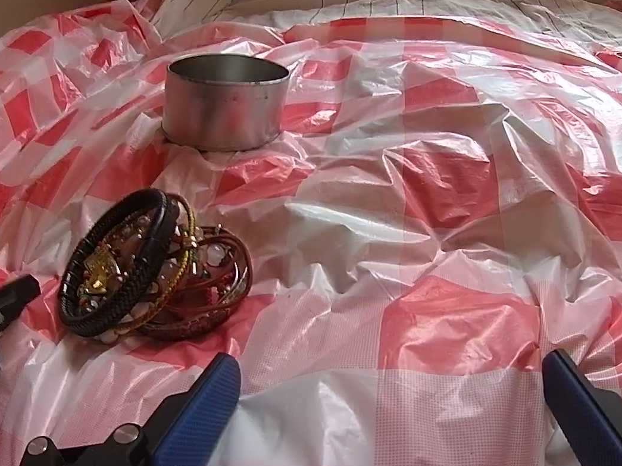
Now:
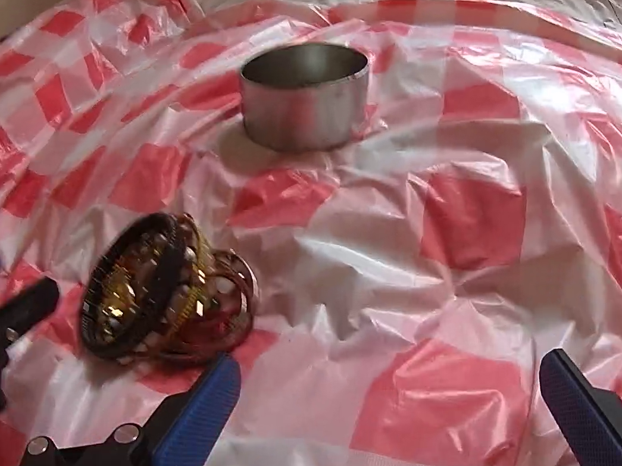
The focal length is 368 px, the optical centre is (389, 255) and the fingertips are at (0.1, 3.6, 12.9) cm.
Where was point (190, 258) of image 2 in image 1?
[178, 232]
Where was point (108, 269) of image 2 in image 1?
[89, 251]
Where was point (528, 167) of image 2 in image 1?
[492, 139]
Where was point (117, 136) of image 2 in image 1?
[90, 140]
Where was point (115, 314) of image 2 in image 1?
[99, 291]
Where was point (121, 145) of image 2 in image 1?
[96, 146]
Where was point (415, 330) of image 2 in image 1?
[413, 278]
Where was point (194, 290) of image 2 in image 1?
[188, 254]
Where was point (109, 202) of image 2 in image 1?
[88, 195]
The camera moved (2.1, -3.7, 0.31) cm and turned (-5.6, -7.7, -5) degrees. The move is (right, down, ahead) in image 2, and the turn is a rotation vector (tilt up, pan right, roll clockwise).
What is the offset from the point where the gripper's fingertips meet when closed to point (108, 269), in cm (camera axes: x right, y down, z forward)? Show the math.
In image 1: (89, 251)
Lens distortion: too large to triangulate
Depth ~ 15.7 cm
Right of the camera ~ -15.3 cm
Down from the camera ~ 0.8 cm
From the fingertips = (right, down, depth) - fingertips = (-15.3, 0.8, 15.7) - (0.1, 3.6, 12.9) = (-15.4, -2.8, 2.8) cm
Between the fingers? no
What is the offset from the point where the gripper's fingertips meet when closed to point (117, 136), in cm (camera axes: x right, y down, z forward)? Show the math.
In image 1: (90, 140)
Lens distortion: too large to triangulate
Depth ~ 21.6 cm
Right of the camera ~ -21.0 cm
Down from the camera ~ -9.2 cm
From the fingertips = (right, down, depth) - fingertips = (-21.0, -9.2, 21.6) - (0.1, 3.6, 12.9) = (-21.1, -12.8, 8.7) cm
Between the fingers? no
